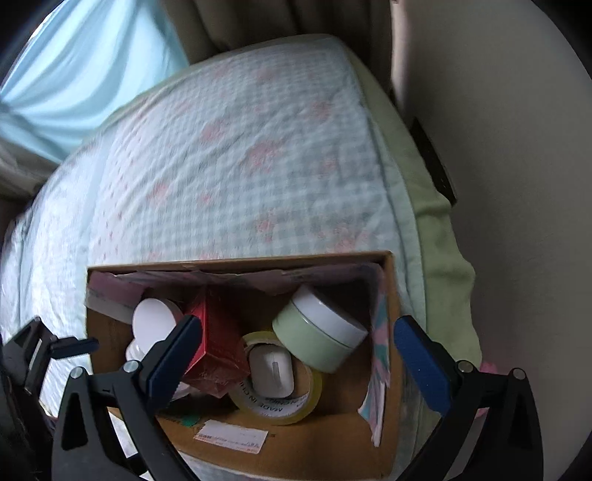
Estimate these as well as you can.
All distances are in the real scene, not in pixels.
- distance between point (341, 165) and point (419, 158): 12.2 centimeters
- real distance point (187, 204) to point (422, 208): 29.5 centimeters
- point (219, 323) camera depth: 18.7 centimeters
